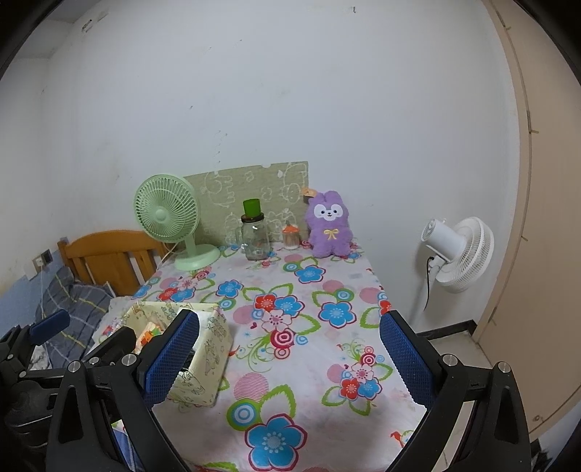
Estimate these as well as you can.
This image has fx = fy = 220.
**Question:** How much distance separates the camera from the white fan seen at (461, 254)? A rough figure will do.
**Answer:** 599 mm

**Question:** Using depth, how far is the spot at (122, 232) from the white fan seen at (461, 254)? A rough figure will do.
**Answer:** 1356 mm

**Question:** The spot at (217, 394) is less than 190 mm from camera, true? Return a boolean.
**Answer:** false

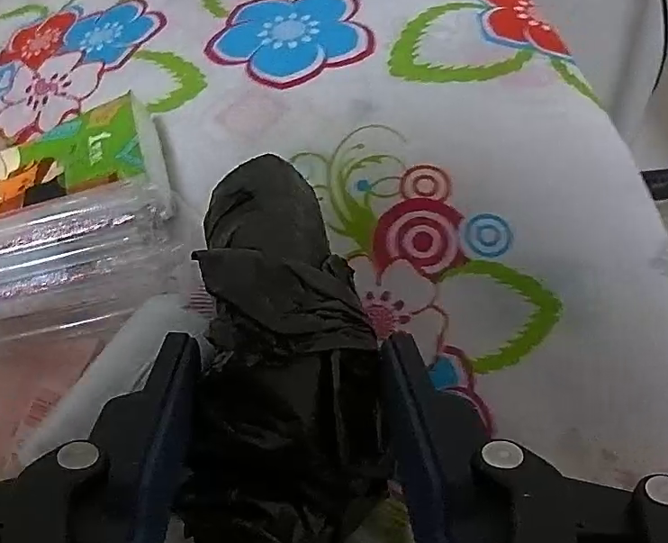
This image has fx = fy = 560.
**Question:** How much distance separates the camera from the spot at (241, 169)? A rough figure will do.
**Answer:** 146 mm

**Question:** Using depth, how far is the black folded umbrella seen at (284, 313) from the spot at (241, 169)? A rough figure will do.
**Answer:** 48 mm

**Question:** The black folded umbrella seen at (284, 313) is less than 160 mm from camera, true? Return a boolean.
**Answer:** true

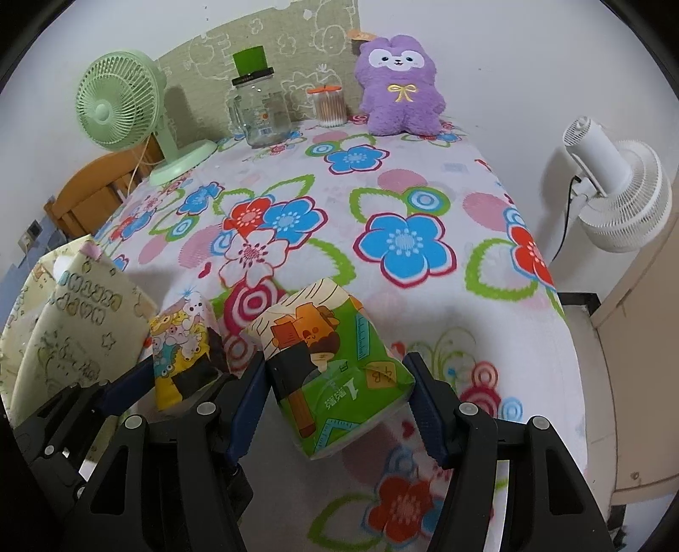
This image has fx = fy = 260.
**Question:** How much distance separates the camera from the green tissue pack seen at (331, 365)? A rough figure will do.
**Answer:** 110 mm

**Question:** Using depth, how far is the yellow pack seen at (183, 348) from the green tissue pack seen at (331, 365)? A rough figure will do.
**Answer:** 95 mm

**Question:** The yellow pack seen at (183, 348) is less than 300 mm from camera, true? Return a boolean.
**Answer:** true

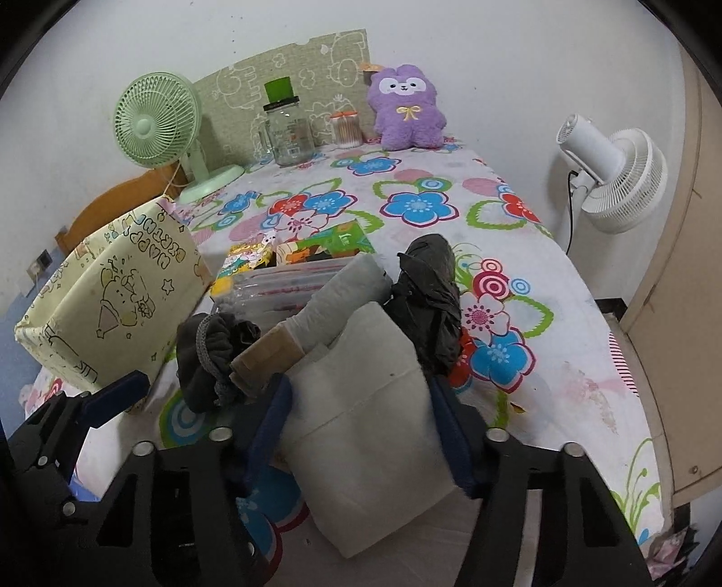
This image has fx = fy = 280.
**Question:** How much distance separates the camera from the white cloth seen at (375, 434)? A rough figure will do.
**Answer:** 95 mm

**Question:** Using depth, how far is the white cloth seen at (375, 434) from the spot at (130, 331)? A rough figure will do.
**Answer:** 179 mm

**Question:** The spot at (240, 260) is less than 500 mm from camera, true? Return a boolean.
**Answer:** true

